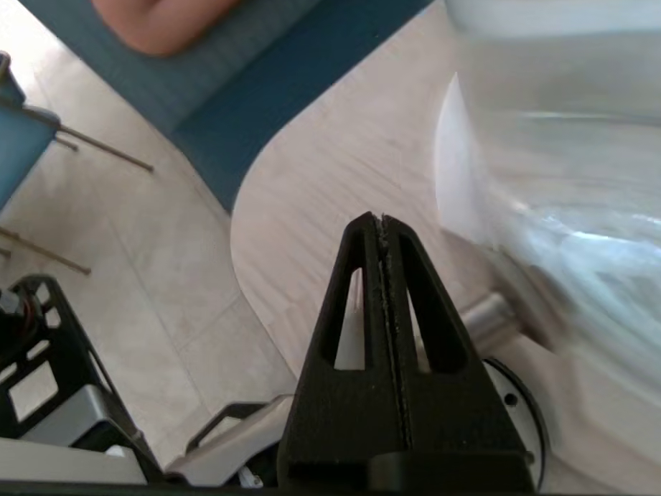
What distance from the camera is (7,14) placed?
132.72 inches

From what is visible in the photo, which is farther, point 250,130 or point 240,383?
point 240,383

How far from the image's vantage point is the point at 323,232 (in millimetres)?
445

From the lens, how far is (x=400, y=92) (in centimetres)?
48.1

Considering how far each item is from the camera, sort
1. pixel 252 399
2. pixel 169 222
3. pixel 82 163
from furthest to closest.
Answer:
pixel 82 163 → pixel 169 222 → pixel 252 399

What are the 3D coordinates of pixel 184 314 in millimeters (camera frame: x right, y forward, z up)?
(-473, 1496, -213)

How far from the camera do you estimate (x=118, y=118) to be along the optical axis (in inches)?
85.26

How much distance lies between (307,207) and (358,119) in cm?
11.1

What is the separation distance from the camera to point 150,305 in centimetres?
157.7

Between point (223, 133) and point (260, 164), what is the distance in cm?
59.9

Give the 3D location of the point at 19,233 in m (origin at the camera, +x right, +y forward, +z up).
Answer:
(-1.416, 2.103, 0.065)

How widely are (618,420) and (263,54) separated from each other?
3.579 feet

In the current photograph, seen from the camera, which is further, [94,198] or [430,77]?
[94,198]

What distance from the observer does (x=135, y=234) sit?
176.8cm

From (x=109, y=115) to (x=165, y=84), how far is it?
1341 millimetres

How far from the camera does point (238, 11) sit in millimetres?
1070

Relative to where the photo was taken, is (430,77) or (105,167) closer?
(430,77)

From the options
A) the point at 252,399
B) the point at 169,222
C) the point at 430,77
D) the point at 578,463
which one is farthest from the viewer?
the point at 169,222

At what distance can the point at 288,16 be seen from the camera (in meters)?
1.146

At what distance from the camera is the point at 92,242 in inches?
73.04

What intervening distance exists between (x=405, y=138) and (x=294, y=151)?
124 millimetres

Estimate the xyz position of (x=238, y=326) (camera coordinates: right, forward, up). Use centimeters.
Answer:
(-27.6, 138.8, -23.4)

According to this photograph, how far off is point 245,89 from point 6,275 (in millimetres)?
1560
